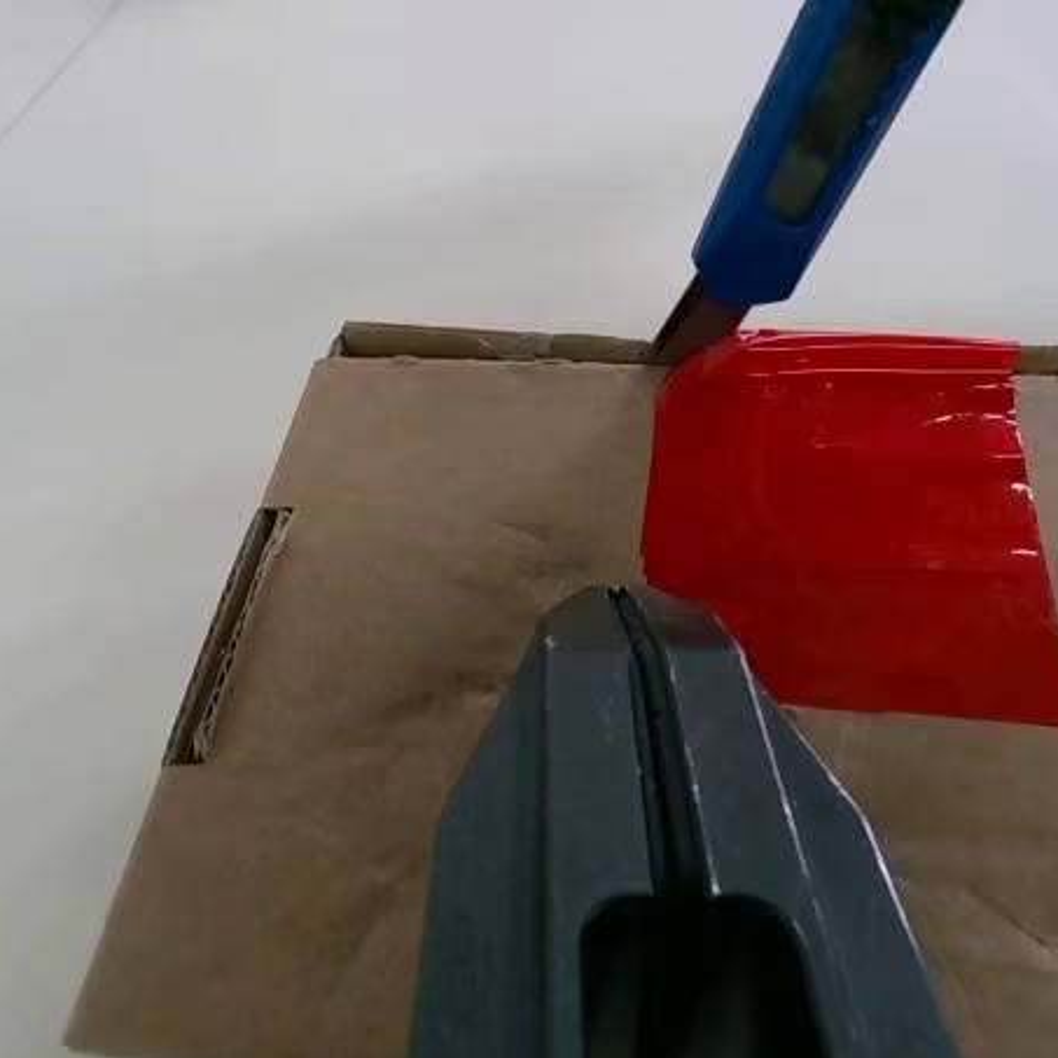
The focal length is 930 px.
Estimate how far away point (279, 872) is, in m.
0.091
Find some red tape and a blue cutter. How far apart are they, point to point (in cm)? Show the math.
Red tape: at (853, 517), depth ≈ 11.5 cm
Blue cutter: at (818, 148), depth ≈ 10.0 cm
Difference across the image ≈ 4.1 cm
Depth difference = 11.5 − 10.0 = 1.5 cm
Total distance = √(difference across the image² + depth difference²) = √(4.1² + 1.5²) = 4.4 cm
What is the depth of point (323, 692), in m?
0.103
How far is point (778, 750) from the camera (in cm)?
6.7
